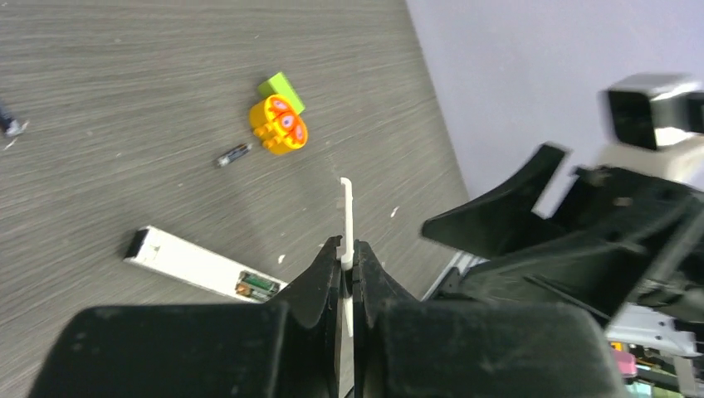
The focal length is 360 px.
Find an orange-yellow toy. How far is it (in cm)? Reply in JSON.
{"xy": [277, 123], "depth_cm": 38.3}
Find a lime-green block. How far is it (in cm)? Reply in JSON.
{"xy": [277, 86], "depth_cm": 40.1}
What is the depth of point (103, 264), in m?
0.273
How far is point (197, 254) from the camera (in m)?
0.305
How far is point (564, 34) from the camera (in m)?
0.620
